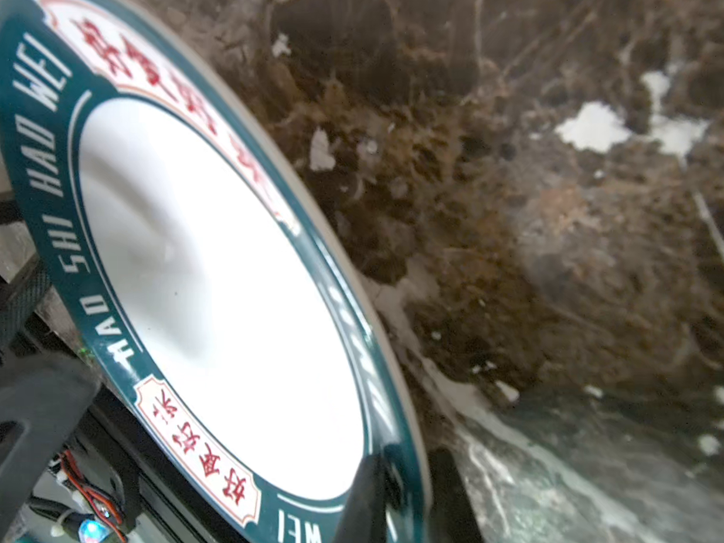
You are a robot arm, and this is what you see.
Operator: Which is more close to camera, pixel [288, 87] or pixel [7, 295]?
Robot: Pixel [288, 87]
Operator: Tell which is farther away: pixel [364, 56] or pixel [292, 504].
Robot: Pixel [292, 504]
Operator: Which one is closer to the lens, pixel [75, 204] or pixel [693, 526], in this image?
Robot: Pixel [693, 526]
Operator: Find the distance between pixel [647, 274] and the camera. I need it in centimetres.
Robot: About 6.6 centimetres
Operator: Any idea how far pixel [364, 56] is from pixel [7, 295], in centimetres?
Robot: About 19.0 centimetres
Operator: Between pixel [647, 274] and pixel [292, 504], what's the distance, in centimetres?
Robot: About 14.4 centimetres
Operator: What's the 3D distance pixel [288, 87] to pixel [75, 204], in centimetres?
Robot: About 10.0 centimetres
